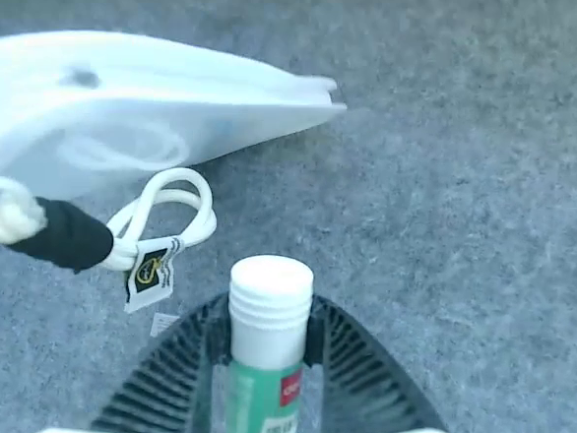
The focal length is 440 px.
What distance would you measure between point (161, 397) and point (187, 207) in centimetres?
23.7

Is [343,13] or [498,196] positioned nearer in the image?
[498,196]

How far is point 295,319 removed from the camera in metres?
0.114

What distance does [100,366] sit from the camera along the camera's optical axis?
0.308 m

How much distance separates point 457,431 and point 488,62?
213 millimetres

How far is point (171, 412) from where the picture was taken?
0.083 meters

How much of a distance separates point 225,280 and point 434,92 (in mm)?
179

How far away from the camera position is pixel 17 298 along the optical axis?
1.126 ft

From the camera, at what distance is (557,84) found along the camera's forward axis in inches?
10.10

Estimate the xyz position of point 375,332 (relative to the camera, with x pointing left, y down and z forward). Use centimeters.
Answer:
(-5.1, 6.7, 25.6)

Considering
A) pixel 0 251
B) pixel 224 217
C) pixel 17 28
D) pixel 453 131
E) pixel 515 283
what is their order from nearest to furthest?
pixel 515 283 → pixel 453 131 → pixel 224 217 → pixel 0 251 → pixel 17 28

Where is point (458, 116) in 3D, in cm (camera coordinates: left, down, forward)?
(-10.3, -6.0, 27.0)

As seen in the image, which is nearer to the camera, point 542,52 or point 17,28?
point 542,52

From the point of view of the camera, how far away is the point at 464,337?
0.241m

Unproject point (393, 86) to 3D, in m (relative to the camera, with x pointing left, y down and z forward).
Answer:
(-0.067, -0.084, 0.287)

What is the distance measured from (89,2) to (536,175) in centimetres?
37.3

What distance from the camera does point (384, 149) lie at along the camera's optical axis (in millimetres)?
279

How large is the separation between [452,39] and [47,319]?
34.2 cm

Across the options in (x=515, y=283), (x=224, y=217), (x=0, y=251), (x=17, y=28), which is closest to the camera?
(x=515, y=283)

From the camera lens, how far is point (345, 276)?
269 mm

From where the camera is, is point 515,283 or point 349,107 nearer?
point 515,283

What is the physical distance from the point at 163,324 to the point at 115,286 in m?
0.048

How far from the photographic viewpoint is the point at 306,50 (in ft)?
1.022
